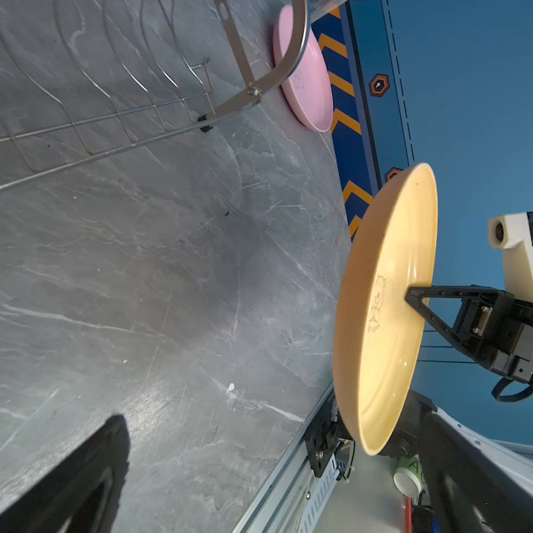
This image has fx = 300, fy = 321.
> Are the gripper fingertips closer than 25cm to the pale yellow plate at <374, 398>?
Yes
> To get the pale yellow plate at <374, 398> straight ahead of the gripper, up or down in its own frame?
Down
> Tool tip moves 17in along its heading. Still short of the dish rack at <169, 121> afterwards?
No
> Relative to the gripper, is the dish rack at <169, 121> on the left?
Yes
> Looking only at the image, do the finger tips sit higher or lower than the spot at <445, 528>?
Higher
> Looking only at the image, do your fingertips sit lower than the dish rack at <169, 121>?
Yes
